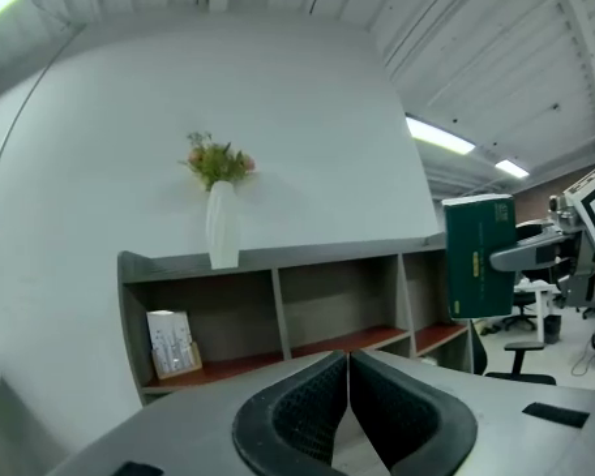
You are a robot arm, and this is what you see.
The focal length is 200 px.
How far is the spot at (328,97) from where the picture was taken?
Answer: The camera is 71.8 centimeters from the spot at (328,97).
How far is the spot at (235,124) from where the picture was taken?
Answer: The camera is 60.7 centimeters from the spot at (235,124).
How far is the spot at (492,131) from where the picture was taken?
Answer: The camera is 178.3 centimeters from the spot at (492,131).
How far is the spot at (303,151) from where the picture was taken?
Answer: The camera is 62.9 centimeters from the spot at (303,151).
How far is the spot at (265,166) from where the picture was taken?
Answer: The camera is 59.3 centimeters from the spot at (265,166).
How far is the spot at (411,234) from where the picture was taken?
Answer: The camera is 64.0 centimeters from the spot at (411,234).
